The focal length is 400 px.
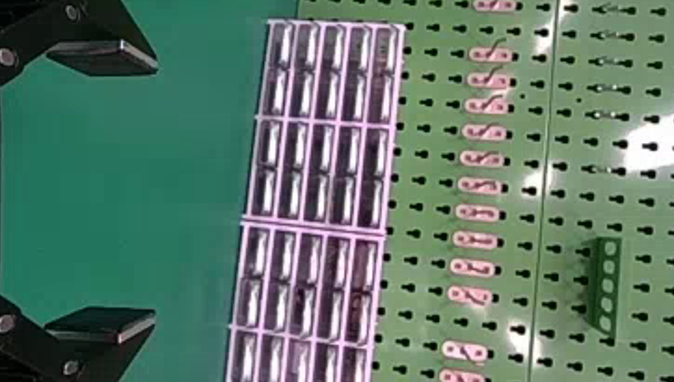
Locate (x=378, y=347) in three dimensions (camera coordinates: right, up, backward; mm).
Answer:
(77, -289, -739)

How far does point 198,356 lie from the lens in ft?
1.73

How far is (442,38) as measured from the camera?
770 mm

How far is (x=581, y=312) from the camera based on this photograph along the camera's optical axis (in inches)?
27.57

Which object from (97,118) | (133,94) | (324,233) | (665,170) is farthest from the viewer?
(665,170)

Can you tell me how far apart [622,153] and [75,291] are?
0.83 m

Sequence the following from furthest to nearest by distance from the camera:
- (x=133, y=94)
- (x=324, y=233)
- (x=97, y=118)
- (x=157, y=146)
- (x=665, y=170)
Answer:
1. (x=665, y=170)
2. (x=324, y=233)
3. (x=157, y=146)
4. (x=133, y=94)
5. (x=97, y=118)

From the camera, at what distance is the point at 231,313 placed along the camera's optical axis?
62.4 centimetres

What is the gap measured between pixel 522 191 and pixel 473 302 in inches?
8.71

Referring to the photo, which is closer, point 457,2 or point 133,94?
point 133,94

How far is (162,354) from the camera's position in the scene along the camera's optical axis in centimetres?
44.0

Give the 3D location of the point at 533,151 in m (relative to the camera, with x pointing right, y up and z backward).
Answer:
(0.358, 0.071, -0.732)

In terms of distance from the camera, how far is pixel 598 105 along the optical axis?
72.4cm

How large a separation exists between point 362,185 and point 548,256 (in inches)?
14.74

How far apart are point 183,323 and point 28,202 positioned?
0.26 metres

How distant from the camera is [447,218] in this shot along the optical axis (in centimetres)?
74.2

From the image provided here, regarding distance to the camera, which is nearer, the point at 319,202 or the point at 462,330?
the point at 319,202

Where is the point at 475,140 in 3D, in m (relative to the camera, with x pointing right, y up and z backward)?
(0.257, 0.093, -0.746)

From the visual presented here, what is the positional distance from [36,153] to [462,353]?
2.287 feet

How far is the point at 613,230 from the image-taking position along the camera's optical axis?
2.314ft

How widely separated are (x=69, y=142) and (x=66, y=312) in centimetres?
12.5

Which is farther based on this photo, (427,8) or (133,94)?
(427,8)

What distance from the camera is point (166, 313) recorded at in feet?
1.44
